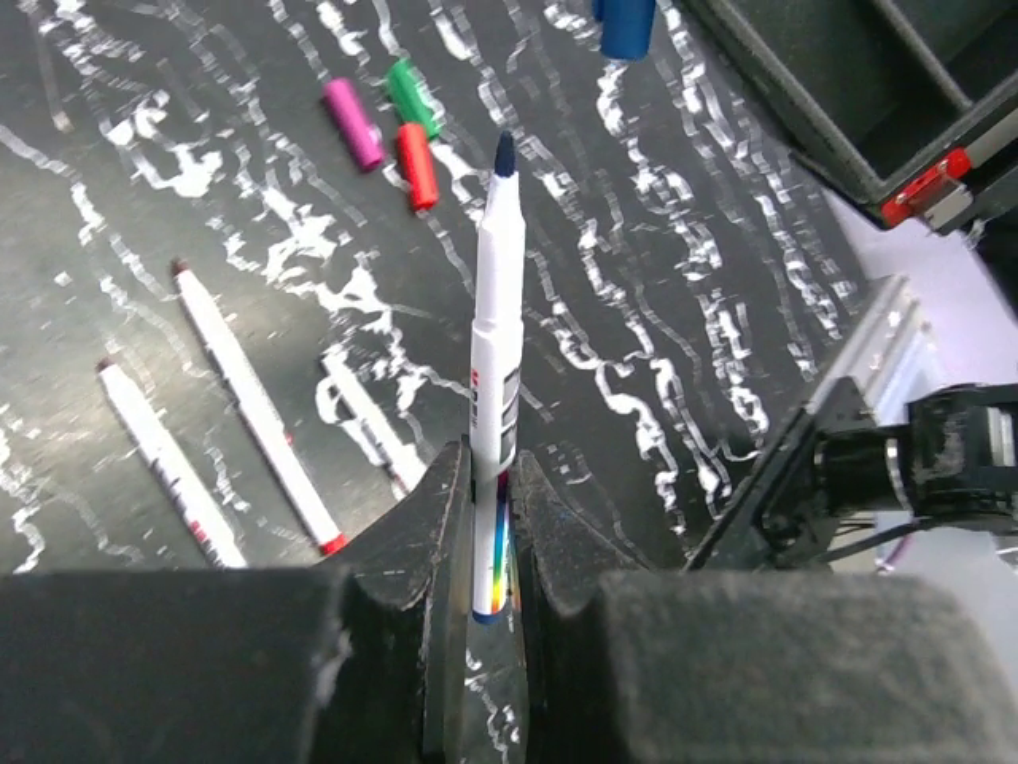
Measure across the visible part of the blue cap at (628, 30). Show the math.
Physical size ~ 1.0 cm
Edge pixels: (603, 30), (651, 30)
Size in pixels = 651 - 603 = 48 px
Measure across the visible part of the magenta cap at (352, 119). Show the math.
Physical size ~ 4.4 cm
Edge pixels: (334, 82), (376, 166)
Size in pixels = sqrt((376 - 334)**2 + (166 - 82)**2) = 94 px
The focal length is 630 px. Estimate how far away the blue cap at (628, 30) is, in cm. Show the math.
Distance = focal length * physical size / size in pixels = 630 * 1.0 / 48 = 13.1 cm
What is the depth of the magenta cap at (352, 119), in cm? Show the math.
Distance = focal length * physical size / size in pixels = 630 * 4.4 / 94 = 29.5 cm
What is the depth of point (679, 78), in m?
0.491
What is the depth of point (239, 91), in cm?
27.9
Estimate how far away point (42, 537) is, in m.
0.207
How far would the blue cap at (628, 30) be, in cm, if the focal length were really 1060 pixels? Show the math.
Distance = focal length * physical size / size in pixels = 1060 * 1.0 / 48 = 22.1 cm
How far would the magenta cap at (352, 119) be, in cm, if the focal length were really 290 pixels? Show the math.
Distance = focal length * physical size / size in pixels = 290 * 4.4 / 94 = 13.6 cm
